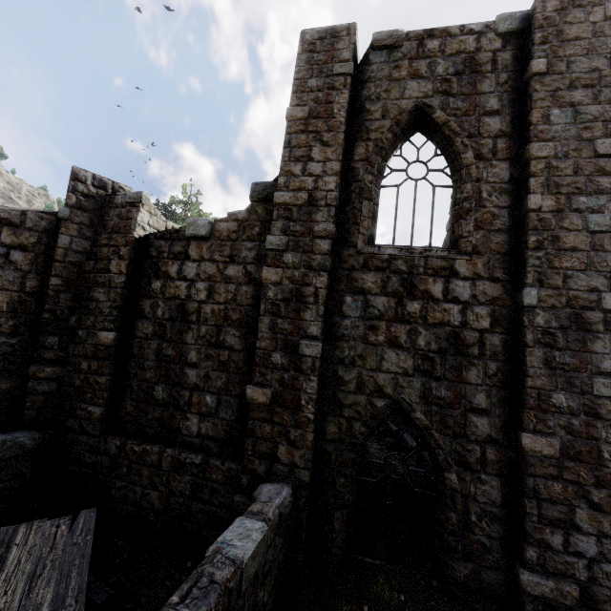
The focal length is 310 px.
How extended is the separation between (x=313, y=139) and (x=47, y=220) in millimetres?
6426

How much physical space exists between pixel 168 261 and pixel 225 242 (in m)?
1.50

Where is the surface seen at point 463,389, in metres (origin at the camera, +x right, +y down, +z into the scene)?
(2.78, 1.47, 5.38)

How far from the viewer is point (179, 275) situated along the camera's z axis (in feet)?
23.1

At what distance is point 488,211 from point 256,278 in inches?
186

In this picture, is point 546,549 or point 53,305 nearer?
point 546,549

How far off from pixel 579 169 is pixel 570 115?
3.38ft

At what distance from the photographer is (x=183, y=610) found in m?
2.69

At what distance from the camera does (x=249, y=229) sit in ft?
22.3

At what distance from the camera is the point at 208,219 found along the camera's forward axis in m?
7.02

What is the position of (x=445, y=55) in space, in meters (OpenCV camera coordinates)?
(2.95, -5.26, 6.43)

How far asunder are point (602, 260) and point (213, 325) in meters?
7.15

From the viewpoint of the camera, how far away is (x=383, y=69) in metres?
6.72

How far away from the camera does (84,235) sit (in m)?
7.38

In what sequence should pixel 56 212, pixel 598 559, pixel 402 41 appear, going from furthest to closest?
pixel 56 212, pixel 402 41, pixel 598 559

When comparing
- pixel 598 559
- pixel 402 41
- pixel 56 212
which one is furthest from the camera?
pixel 56 212

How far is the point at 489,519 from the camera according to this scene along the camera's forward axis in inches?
198

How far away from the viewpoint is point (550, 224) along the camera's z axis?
520 cm

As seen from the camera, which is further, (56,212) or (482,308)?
(56,212)

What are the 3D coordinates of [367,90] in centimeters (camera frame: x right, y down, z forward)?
(136, -474, 672)

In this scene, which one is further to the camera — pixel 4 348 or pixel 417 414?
pixel 4 348

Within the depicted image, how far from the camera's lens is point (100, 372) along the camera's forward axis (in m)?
6.88

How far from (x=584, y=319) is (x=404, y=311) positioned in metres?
2.75
